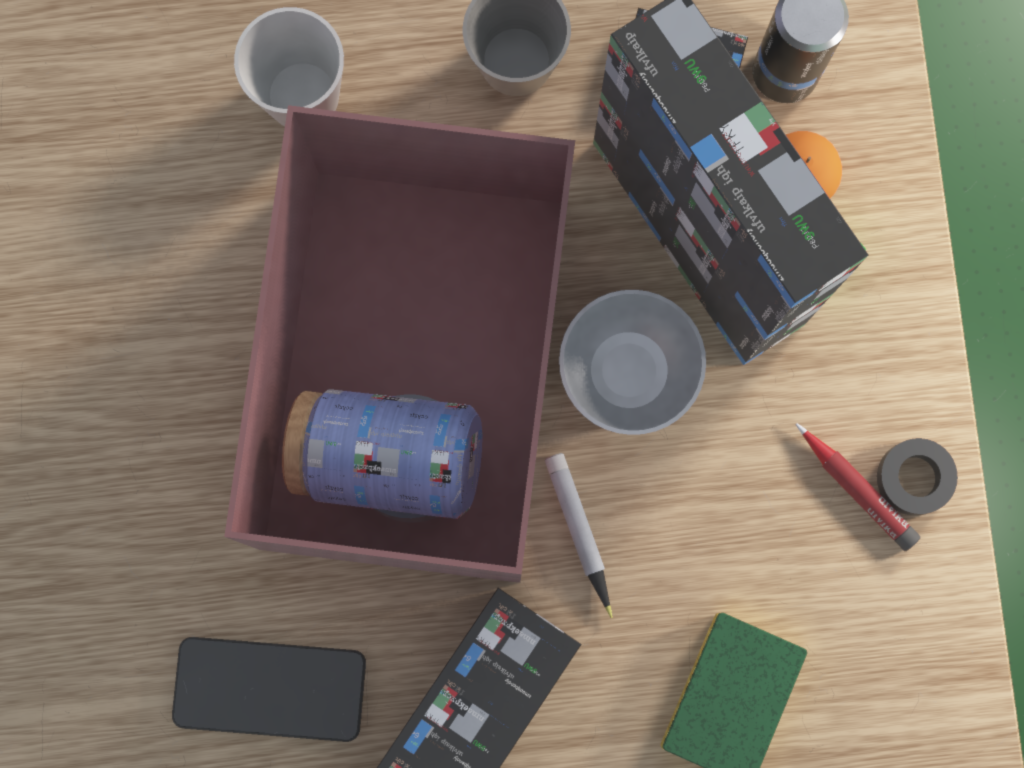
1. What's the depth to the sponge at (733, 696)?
1.3 m
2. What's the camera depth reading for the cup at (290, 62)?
1.4 m
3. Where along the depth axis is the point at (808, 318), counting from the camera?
1.4 m
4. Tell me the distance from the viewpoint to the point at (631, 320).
1.4 m
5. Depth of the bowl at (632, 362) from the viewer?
1.4 m
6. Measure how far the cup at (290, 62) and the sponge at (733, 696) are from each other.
0.6 m
